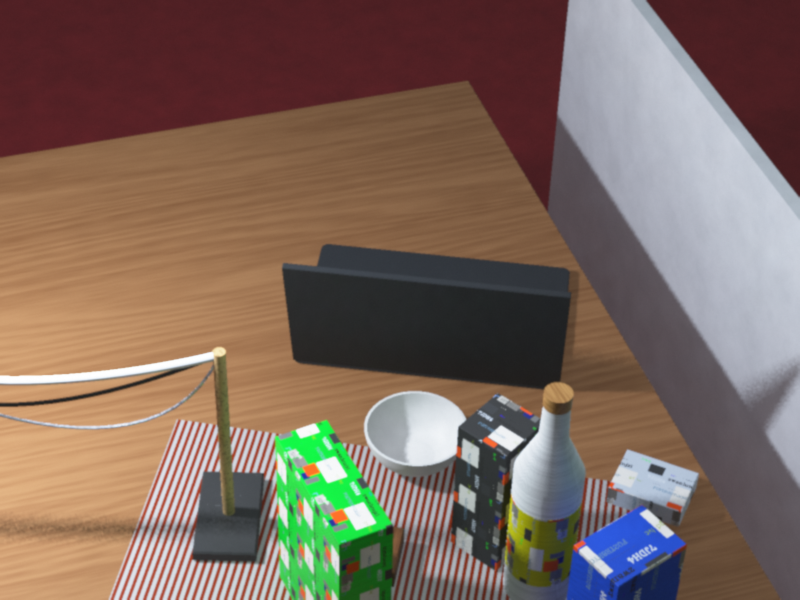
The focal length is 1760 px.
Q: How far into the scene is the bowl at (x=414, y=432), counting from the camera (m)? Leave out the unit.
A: 2.2
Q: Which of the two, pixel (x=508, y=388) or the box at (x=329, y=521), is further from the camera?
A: pixel (x=508, y=388)
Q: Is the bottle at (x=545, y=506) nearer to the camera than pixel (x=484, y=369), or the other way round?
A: bottle at (x=545, y=506)
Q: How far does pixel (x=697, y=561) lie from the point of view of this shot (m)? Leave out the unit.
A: 2.0
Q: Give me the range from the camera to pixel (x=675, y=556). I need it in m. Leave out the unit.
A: 1.8
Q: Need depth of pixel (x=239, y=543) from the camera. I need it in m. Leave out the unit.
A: 2.0
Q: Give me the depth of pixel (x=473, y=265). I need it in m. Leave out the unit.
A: 2.4
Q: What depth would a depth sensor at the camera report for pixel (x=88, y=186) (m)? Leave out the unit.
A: 2.5
